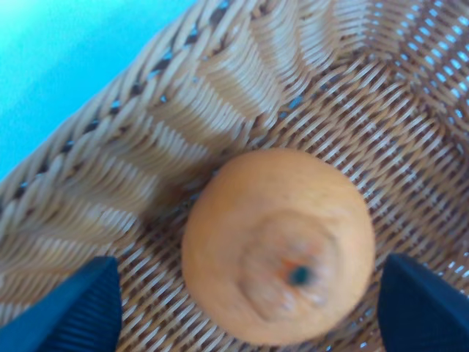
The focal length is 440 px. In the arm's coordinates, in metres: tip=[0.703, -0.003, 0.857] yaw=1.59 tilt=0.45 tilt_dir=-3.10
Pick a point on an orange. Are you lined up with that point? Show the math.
Orange: pixel (279, 246)
Going straight down, the gripper lands at: (249, 270)
Gap right in the image ~ 0.010 m
Gap up in the image ~ 0.008 m
Image right, in the arm's axes = (cos(yaw), sin(yaw)) = (cos(1.59), sin(1.59)) = (-0.019, 1.000)
Image up, in the arm's axes = (-sin(yaw), cos(yaw)) = (-1.000, -0.019)
Move = gap right * image right + gap up * image up = 0.010 * (-0.019, 1.000) + 0.008 * (-1.000, -0.019) = (-0.008, 0.010) m
Target = tip + move = (0.703, -0.003) + (-0.008, 0.010) = (0.695, 0.007) m
Length of the move = sqrt((-0.008)**2 + 0.010**2) = 0.013 m
Lined up (within 0.02 m)? 0.013 < 0.02, so yes
